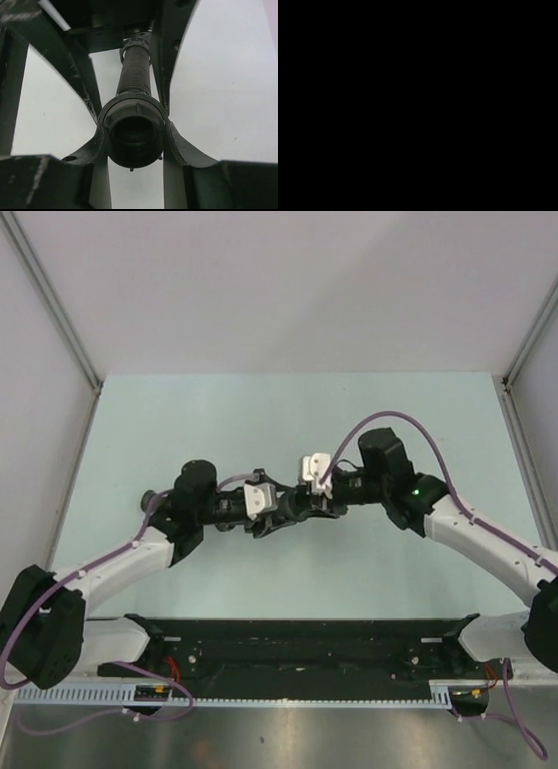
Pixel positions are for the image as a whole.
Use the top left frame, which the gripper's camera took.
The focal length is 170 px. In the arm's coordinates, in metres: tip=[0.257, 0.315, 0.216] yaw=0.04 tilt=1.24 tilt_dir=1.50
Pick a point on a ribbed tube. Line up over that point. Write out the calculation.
Ribbed tube: pixel (135, 72)
Going straight down, the gripper lands at: (137, 126)
Gap right in the image ~ 0.006 m
Gap up in the image ~ 0.073 m
Image right, in the arm's axes = (cos(yaw), sin(yaw)) = (cos(0.04), sin(0.04)) = (0.999, 0.040)
Image up, in the arm's axes = (-sin(yaw), cos(yaw)) = (-0.040, 0.999)
Move = gap right * image right + gap up * image up = 0.006 * (0.999, 0.040) + 0.073 * (-0.040, 0.999) = (0.003, 0.073) m
Target = tip + move = (0.257, 0.315) + (0.003, 0.073) = (0.260, 0.388) m
Distance to move = sqrt(0.003**2 + 0.073**2) = 0.073 m
Lined up to begin with (within 0.02 m)? 0.073 >= 0.02, so no
